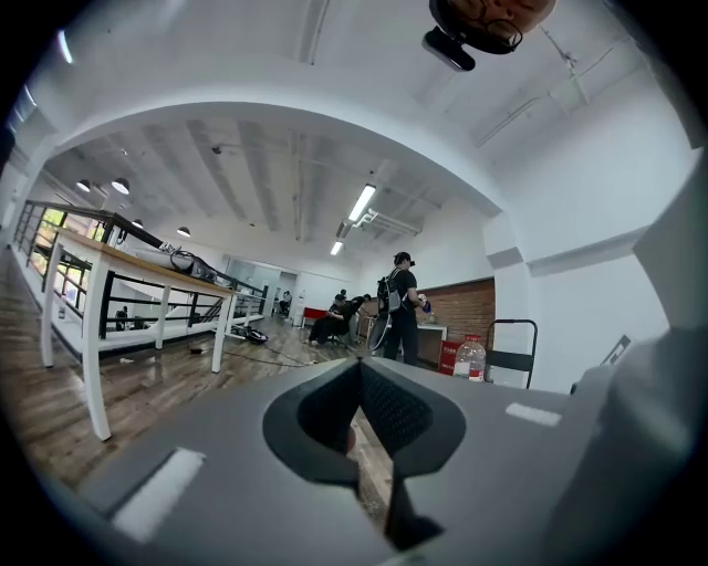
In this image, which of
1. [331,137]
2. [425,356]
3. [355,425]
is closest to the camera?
[355,425]

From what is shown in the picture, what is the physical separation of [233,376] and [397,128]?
774.6cm

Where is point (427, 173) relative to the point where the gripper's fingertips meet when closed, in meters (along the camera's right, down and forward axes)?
(2.086, -3.202, 4.151)

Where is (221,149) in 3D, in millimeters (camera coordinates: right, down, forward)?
(-7838, -7565, 6703)

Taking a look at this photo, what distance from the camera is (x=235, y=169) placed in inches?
358.26

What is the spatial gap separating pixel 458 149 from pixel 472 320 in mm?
6809

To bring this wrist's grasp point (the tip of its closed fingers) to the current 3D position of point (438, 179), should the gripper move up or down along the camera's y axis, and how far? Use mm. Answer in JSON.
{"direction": "up", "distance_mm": 3101}

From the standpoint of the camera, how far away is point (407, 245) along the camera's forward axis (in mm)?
11842

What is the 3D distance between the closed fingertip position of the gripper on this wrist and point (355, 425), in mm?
3285

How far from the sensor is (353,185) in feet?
31.100

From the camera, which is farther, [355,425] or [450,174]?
[450,174]

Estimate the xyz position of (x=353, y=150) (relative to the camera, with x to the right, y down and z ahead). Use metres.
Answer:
(-0.152, -6.295, 7.038)

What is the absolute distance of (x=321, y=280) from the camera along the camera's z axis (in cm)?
1739.4

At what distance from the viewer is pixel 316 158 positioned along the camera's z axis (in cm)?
779.4

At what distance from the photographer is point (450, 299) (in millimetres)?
7688

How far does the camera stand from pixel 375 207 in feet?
34.668

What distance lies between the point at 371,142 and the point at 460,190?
125.96 inches

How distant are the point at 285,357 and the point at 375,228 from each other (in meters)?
10.992

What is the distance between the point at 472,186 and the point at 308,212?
1193.9 cm

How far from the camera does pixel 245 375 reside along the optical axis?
344.3cm

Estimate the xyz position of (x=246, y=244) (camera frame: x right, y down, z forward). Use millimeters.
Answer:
(-11484, -3599, 15480)

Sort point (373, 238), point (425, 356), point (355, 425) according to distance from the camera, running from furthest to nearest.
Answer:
1. point (373, 238)
2. point (425, 356)
3. point (355, 425)

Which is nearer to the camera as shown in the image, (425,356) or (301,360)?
(301,360)

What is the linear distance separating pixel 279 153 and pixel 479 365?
12.194 m

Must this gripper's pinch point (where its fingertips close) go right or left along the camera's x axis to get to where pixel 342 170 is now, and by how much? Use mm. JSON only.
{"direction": "left", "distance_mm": 787}

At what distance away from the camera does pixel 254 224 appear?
51.885 feet

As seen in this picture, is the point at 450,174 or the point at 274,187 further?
the point at 274,187
